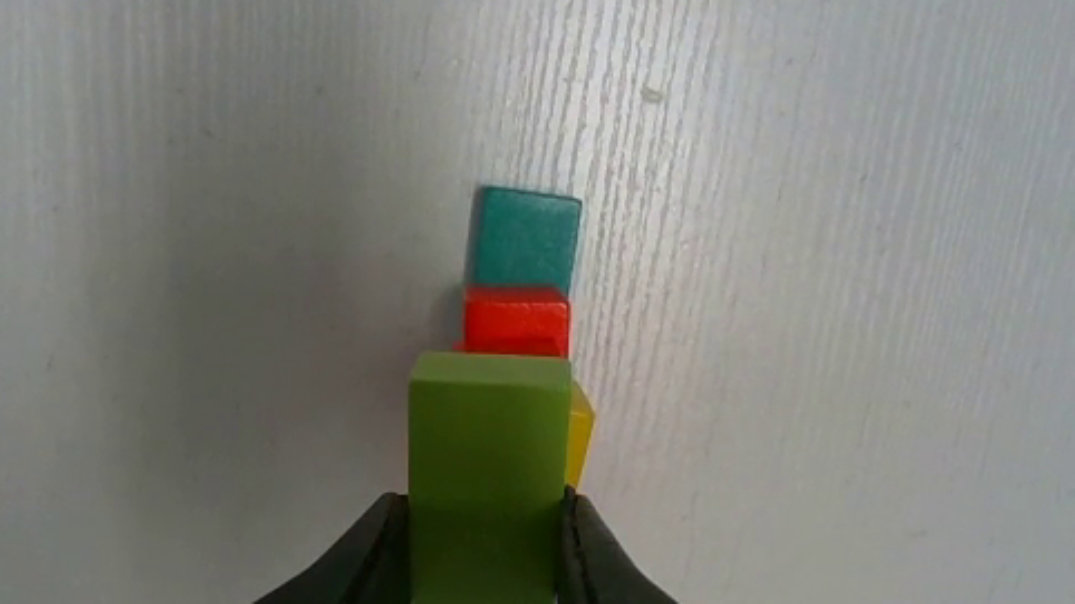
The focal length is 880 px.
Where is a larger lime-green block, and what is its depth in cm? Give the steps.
Location: (487, 413)
Endpoints: (411, 500), (560, 507)
Span in pixels = sqrt((560 - 411)^2 + (507 - 500)^2) = 149 px
True span ≈ 2.4 cm
Depth = focal length * true span / span in pixels = 880 * 2.4 / 149 = 14.2 cm
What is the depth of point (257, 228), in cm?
22.9
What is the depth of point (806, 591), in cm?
27.5
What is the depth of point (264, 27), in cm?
21.5
